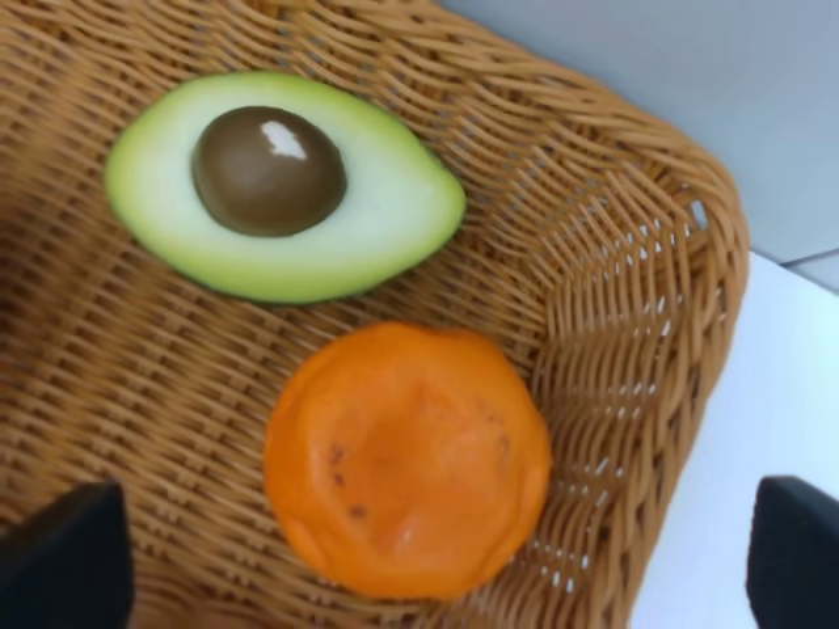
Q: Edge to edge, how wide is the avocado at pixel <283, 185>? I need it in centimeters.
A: It measures about 8.4 centimeters.
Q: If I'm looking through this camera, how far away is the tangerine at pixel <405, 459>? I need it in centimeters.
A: 18.7 centimeters, roughly.
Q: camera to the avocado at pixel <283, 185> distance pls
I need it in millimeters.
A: Close to 198 millimeters.
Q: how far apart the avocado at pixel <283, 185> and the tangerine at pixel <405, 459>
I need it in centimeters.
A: It's about 7.4 centimeters.
